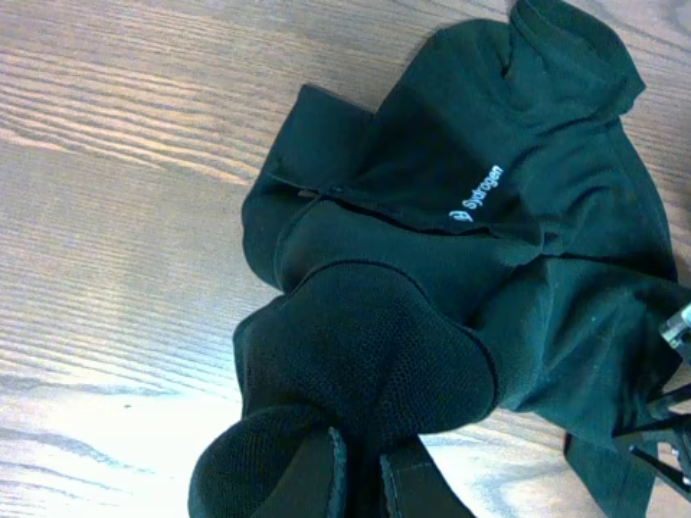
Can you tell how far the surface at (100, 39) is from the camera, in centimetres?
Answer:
That's 41.2 cm.
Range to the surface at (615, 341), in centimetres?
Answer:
About 36.9 cm from the camera.
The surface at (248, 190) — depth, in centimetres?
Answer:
Its depth is about 40.5 cm.
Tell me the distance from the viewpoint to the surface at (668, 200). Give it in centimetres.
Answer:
About 41.9 cm from the camera.
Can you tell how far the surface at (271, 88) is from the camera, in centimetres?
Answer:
Looks like 41.4 cm.
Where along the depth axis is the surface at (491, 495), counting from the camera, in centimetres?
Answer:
Roughly 39.1 cm from the viewpoint.
